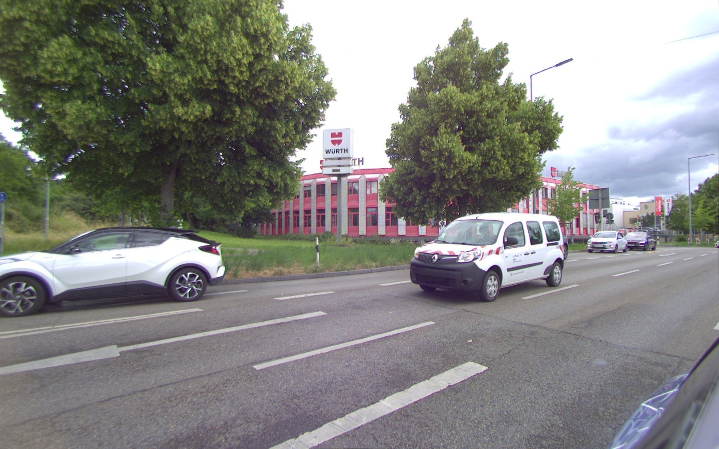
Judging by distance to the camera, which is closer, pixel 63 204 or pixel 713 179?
pixel 63 204

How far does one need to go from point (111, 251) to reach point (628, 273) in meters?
14.2

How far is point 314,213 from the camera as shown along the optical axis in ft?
142

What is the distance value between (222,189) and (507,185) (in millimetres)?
16263

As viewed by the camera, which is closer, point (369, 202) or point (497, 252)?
point (497, 252)

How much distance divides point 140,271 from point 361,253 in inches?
317

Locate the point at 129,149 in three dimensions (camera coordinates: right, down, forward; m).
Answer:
(-6.15, -1.85, 10.14)

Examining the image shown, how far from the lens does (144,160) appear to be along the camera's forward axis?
11.6 m

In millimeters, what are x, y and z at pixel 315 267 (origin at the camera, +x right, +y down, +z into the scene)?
(-1329, 1537, 12489)

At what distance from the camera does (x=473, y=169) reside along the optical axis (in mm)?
17249

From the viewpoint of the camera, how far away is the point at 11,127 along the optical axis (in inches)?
429

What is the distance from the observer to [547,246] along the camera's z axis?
8.85 meters

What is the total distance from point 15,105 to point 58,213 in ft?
63.9

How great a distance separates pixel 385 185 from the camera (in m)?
20.6

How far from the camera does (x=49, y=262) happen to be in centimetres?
654

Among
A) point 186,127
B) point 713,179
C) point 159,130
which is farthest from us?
point 713,179

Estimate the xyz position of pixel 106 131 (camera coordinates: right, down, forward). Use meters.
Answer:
(-6.75, -2.31, 10.10)

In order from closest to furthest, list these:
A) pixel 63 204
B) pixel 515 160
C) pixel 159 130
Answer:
pixel 159 130
pixel 515 160
pixel 63 204

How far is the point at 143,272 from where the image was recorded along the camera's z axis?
7193 millimetres

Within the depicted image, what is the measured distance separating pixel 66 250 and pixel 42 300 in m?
0.88

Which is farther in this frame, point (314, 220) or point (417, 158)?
point (314, 220)

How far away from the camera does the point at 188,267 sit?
782 cm

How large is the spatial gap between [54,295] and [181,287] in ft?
6.68
